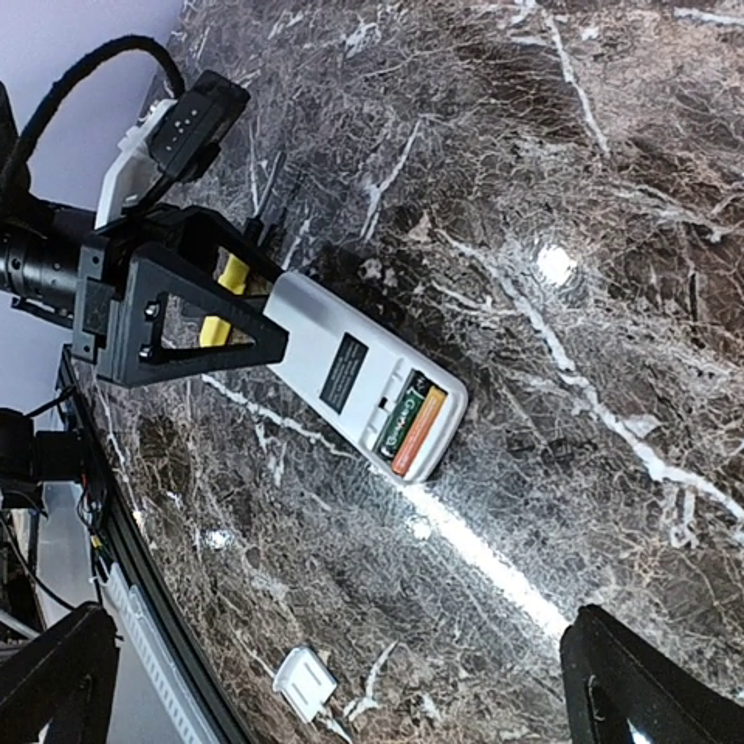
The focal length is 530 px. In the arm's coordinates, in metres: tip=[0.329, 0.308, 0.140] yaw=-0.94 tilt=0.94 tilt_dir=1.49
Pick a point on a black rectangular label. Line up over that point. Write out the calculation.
Black rectangular label: pixel (349, 357)
Spot straight below the gripper: (583, 535)
Offset right in the image ≈ -0.107 m
Offset up in the image ≈ 0.078 m
Image right, in the arm's axes = (cos(yaw), sin(yaw)) = (cos(-0.94), sin(-0.94)) = (0.590, -0.808)
Image up, in the arm's axes = (-sin(yaw), cos(yaw)) = (0.808, 0.590)
Move = offset right × image right + offset up × image up = -0.107 × (0.590, -0.808) + 0.078 × (0.808, 0.590) = (0.000, 0.132) m
New position = tip + move = (0.329, 0.308) + (0.000, 0.132) = (0.329, 0.440) m
Length of the move = √(0.000² + 0.132²) = 0.132 m
Already lined up (within 0.02 m)? 0.132 ≥ 0.02, so no
